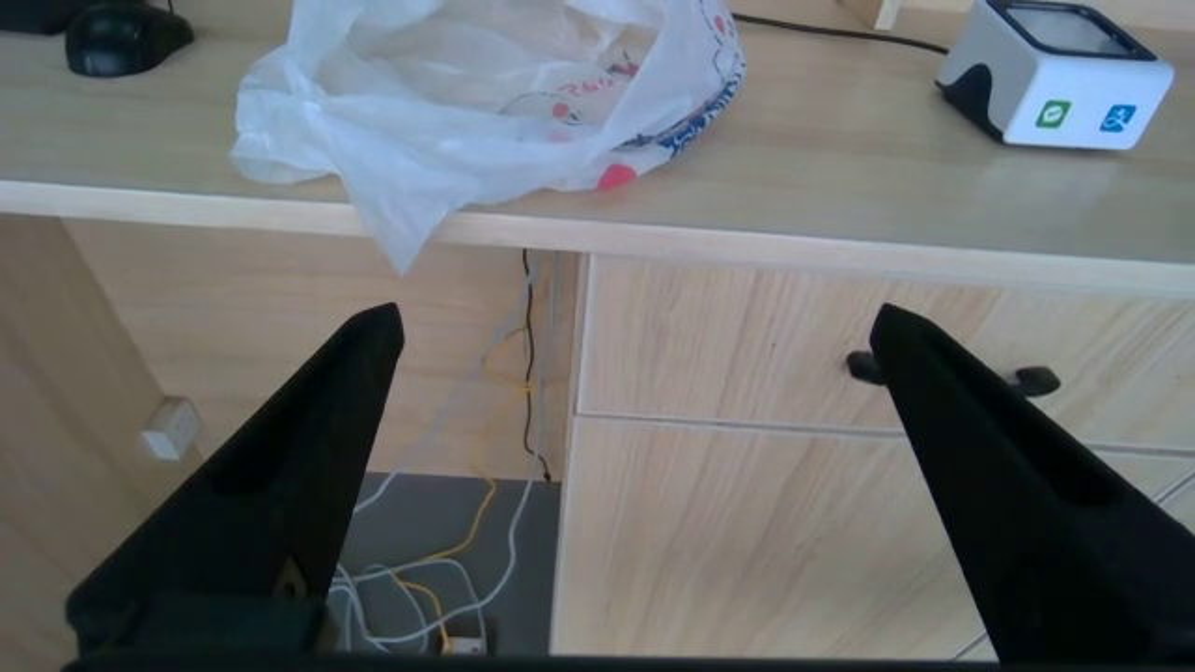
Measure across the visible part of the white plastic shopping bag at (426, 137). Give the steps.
Actual size ≈ 23.6 cm
Opposite edges: (236, 137), (695, 137)
Apparent size = 695 - 236 = 459 px
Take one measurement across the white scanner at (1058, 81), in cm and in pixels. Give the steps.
Actual size ≈ 13.7 cm
Opposite edges: (962, 30), (1145, 128)
Apparent size = √((1145 - 962)² + (128 - 30)²) = 208 px
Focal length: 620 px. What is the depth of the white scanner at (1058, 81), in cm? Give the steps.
Depth = focal length × actual size / apparent size = 620 × 13.7 / 208 = 40.8 cm
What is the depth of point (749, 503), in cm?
48.2
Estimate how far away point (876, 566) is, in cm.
55.0
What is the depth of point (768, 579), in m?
0.565
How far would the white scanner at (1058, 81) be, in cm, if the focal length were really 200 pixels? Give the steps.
Depth = focal length × actual size / apparent size = 200 × 13.7 / 208 = 13.2 cm
